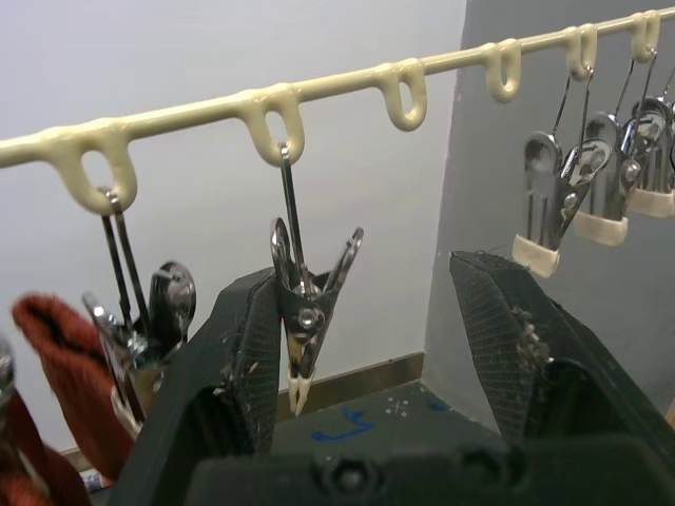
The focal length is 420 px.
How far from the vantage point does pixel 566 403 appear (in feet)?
0.21

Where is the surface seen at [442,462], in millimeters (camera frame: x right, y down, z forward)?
(14, 28, 54)

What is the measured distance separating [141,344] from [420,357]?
2.967 feet

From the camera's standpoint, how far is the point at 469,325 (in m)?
0.10

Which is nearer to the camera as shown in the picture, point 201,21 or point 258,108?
point 258,108

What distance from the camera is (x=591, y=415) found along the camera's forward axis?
63 millimetres

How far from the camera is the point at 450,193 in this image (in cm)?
75.1

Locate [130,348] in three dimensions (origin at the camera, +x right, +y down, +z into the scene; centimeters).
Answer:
(-5.4, 2.6, 10.8)

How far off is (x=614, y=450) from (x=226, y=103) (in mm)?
95

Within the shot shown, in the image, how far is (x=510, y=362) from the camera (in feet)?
0.24

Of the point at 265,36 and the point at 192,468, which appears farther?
the point at 265,36

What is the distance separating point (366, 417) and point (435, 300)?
11.42 inches

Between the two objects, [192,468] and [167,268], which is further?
[167,268]

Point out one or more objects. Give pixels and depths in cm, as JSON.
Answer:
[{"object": "clip", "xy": [307, 317], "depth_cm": 10.4}]

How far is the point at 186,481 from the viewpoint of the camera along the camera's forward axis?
6.0 cm

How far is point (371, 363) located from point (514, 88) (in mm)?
833

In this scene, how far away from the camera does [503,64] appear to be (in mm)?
132

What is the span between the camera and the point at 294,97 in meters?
0.10
